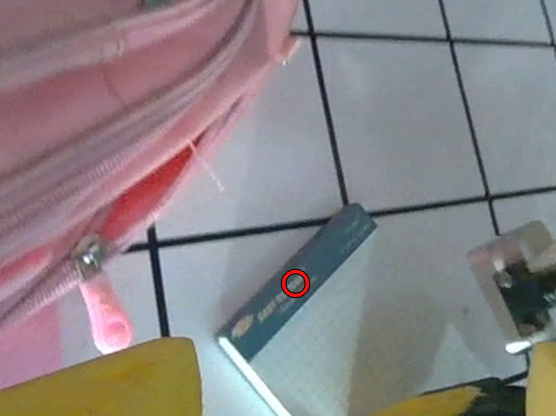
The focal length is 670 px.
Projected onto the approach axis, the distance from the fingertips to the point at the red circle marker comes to 6.7 inches.
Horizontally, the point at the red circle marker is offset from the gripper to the left.
